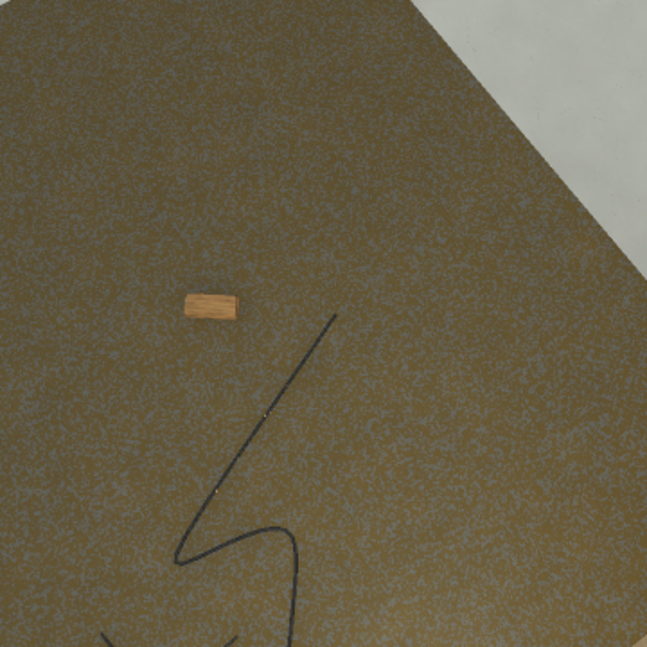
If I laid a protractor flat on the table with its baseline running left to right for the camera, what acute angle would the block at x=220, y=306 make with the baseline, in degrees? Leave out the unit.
4

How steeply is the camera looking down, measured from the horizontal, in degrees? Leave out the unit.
72

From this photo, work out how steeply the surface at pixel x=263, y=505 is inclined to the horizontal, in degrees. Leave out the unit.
0

